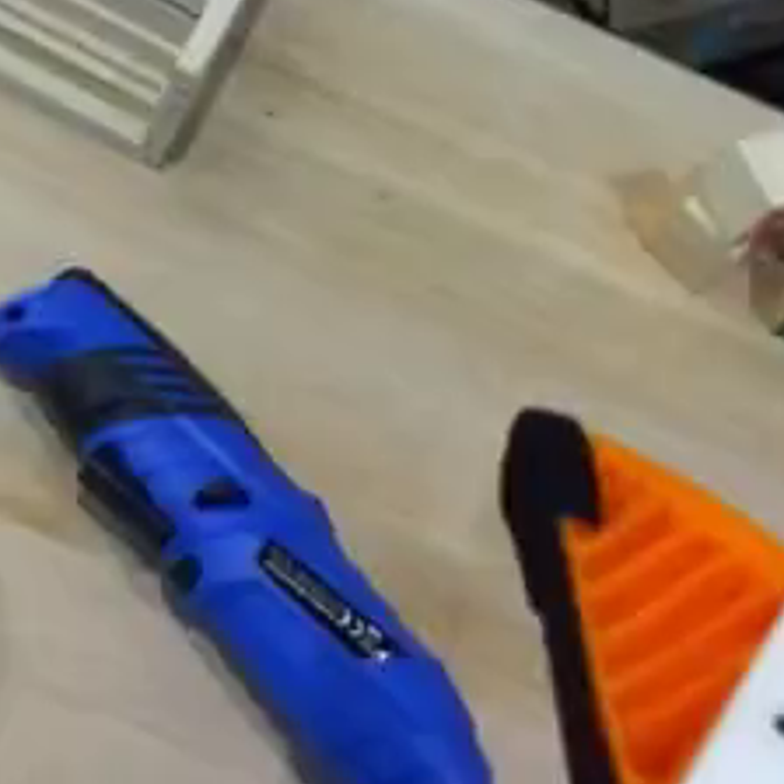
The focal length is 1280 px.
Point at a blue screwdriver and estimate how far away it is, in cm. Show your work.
Pixel: (243, 572)
Endpoints: (202, 636), (334, 533)
Apparent span = √((334 − 202)² + (636 − 533)²) = 167 px
Actual span ≈ 4.9 cm
Depth = focal length × actual span ÷ apparent span = 1280 × 4.9 ÷ 167 = 37.6 cm
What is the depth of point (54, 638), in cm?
37.9
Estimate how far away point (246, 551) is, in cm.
36.6
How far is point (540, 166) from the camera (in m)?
0.521
